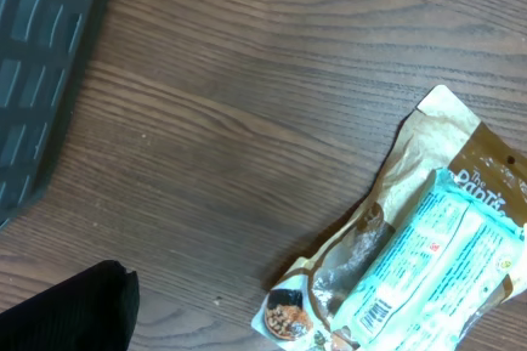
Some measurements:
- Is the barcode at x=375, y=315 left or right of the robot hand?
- right
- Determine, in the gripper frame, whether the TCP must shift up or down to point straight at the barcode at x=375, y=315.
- down
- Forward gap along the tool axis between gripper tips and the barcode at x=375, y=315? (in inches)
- approximately 4.3 inches
